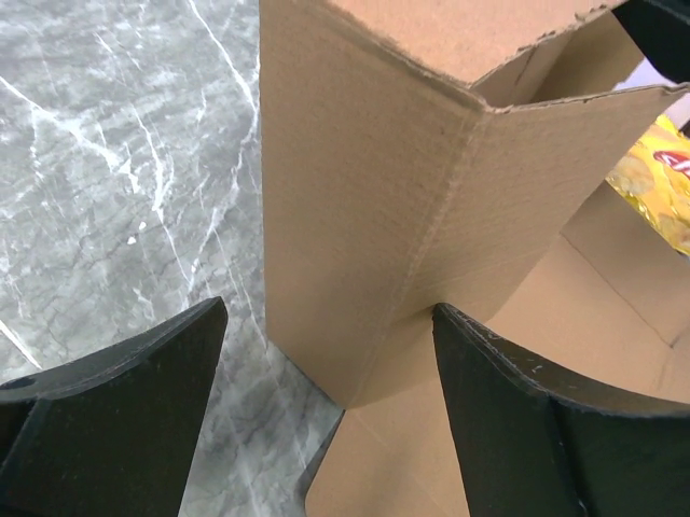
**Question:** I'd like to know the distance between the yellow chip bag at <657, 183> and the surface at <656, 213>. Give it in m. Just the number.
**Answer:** 0.033

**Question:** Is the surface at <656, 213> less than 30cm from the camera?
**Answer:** no

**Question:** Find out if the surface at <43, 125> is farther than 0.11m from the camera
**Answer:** yes

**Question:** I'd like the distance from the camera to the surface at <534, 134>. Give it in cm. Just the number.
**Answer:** 9.0

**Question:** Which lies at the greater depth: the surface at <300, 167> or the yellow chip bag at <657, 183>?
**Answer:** yellow chip bag at <657, 183>

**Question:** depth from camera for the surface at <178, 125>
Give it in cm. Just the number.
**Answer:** 26.9

